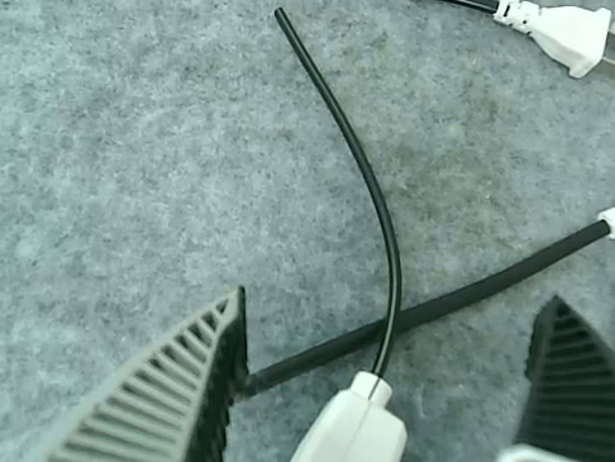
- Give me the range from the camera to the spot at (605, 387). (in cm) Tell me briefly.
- From the lens, the spot at (605, 387) is about 9.3 cm away.
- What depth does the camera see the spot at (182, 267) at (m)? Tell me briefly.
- From the viewpoint of this photo, the spot at (182, 267) is 0.167 m away.
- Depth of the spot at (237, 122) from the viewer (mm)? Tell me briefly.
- From the viewpoint of this photo, the spot at (237, 122) is 183 mm away.
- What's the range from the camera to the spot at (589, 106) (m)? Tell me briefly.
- Measured from the camera, the spot at (589, 106) is 0.205 m away.
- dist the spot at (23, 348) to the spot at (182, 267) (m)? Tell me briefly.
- The Euclidean distance from the spot at (23, 348) to the spot at (182, 267) measures 0.046 m.
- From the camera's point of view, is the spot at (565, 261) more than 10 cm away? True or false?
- true
